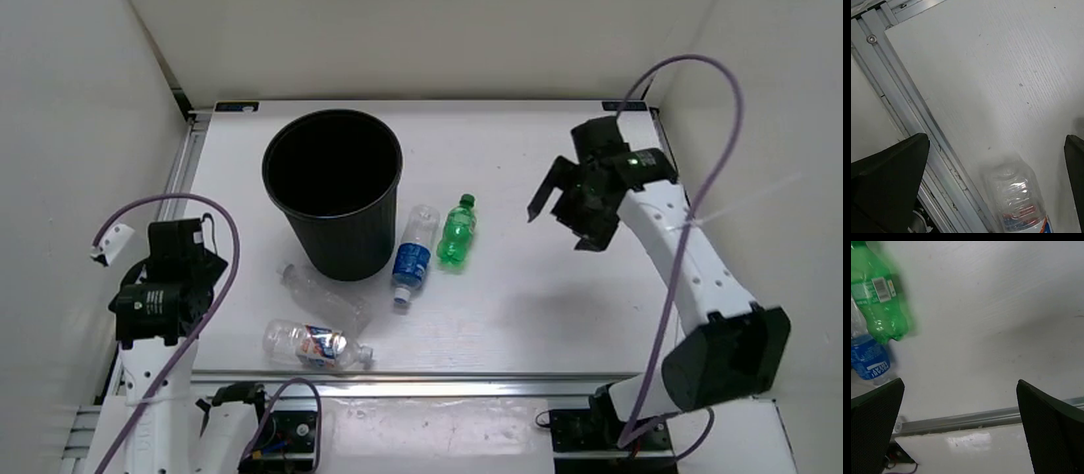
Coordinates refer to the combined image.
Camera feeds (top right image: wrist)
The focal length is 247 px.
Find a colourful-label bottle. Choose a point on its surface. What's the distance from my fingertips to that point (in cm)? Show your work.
Where the fingertips would meet: at (995, 139), depth ≈ 14.9 cm
Colourful-label bottle: at (1021, 210), depth ≈ 31.7 cm
Ahead = object depth - fingertip depth = 31.7 - 14.9 = 16.8 cm
Right of the fingertips ≈ 2.8 cm
Down from the fingertips ≈ 11.1 cm
Total distance = sqrt(ahead^2 + right^2 + down^2) = sqrt(16.8^2 + 2.8^2 + 11.1^2) = 20.3 cm
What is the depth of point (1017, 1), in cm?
35.5
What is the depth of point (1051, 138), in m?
0.377
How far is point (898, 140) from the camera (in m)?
0.336
